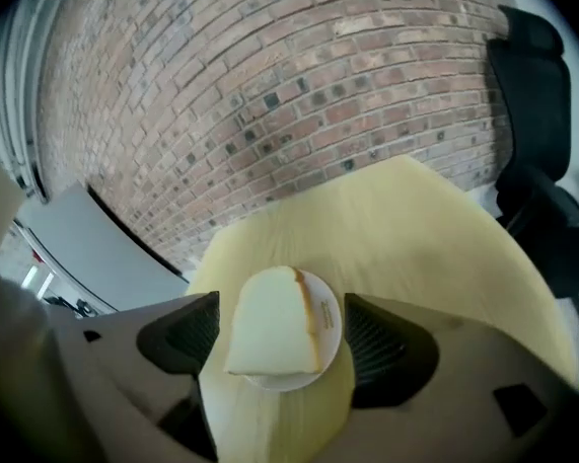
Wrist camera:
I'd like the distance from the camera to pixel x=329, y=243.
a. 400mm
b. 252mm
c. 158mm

b.

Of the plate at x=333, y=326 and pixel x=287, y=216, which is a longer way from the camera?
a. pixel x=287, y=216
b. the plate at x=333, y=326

a.

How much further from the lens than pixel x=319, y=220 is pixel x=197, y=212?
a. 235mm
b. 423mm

b.

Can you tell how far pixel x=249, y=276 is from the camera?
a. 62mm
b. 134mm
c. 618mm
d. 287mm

d.

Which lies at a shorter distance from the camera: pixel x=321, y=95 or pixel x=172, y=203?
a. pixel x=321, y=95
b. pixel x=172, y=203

a.

